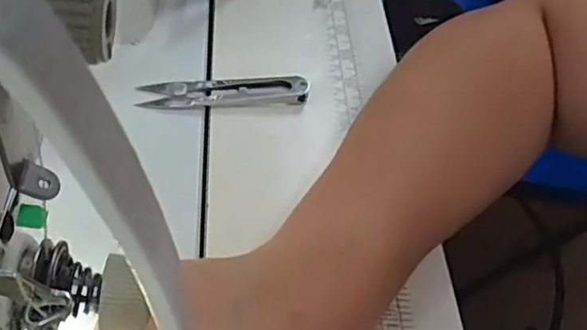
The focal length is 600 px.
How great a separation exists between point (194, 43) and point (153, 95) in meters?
0.056

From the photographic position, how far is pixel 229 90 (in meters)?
0.359

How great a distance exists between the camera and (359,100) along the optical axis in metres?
0.379

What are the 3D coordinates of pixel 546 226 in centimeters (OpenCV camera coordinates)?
(21.7, 5.2, 56.8)

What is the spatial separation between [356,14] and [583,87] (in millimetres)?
173

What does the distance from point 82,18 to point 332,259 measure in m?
0.177

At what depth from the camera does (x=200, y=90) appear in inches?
14.20

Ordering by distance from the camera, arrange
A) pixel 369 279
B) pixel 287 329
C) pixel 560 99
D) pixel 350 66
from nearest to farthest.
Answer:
pixel 287 329 < pixel 369 279 < pixel 560 99 < pixel 350 66

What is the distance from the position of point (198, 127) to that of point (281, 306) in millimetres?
152

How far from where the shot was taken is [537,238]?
0.574 meters

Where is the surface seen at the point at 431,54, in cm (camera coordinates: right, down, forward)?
(7.5, -6.2, 34.2)

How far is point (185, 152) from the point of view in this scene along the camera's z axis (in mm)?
339

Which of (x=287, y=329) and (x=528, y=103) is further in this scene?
(x=528, y=103)

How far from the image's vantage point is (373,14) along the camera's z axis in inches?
17.10

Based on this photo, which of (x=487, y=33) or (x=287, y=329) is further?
(x=487, y=33)

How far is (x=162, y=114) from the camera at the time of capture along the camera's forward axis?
35.0 cm

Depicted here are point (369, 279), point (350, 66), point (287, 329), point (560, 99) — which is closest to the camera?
point (287, 329)

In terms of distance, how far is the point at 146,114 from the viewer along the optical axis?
0.350 metres

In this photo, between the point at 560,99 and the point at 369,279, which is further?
the point at 560,99

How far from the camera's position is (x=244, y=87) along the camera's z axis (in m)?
0.360

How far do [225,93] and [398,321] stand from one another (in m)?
0.159

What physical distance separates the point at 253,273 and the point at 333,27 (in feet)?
0.778

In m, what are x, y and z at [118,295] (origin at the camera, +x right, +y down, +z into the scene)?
(-0.044, 0.032, 0.147)
